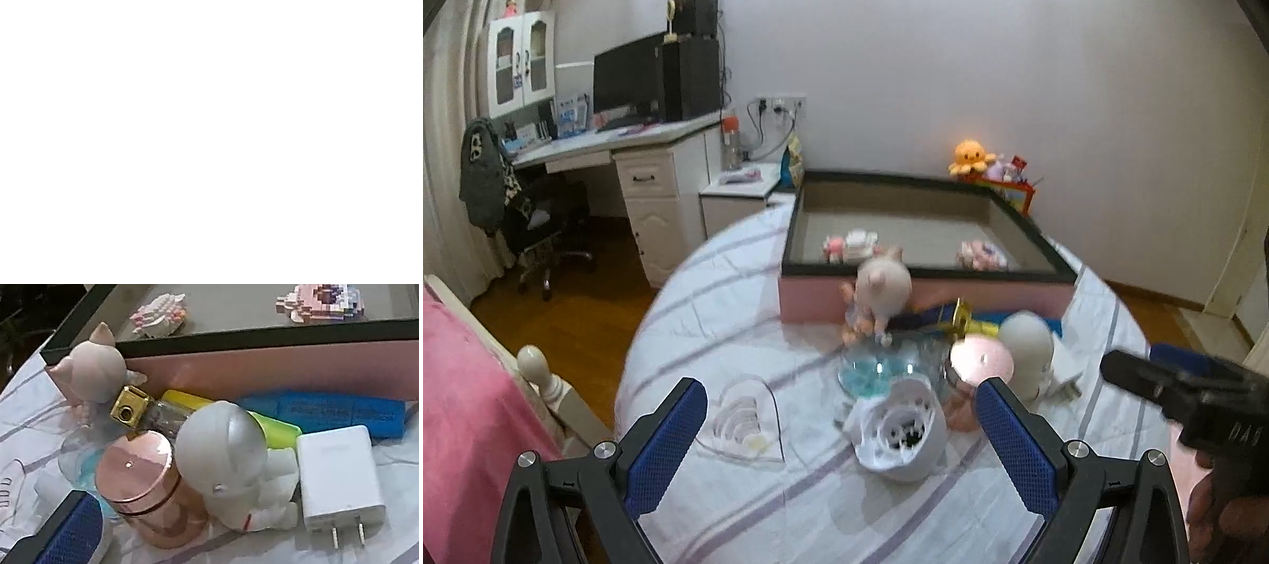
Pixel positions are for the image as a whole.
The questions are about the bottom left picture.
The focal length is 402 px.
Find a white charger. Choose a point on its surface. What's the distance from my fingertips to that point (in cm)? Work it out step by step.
Where the fingertips would meet: pixel (269, 493), depth ≈ 12.9 cm
White charger: pixel (339, 480), depth ≈ 18.5 cm
Ahead = object depth − fingertip depth = 18.5 − 12.9 = 5.6 cm
Right of the fingertips ≈ 3.4 cm
Down from the fingertips ≈ 1.0 cm
Total distance = √(ahead² + right² + down²) = √(5.6² + 3.4² + 1.0²) = 6.6 cm
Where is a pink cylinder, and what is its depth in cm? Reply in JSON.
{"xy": [145, 483], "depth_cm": 17.4}
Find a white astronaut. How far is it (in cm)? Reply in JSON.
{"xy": [232, 457], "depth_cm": 16.7}
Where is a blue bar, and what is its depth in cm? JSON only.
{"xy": [326, 412], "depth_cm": 22.7}
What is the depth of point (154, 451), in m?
0.187
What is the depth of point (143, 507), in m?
0.175
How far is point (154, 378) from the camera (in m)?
0.266
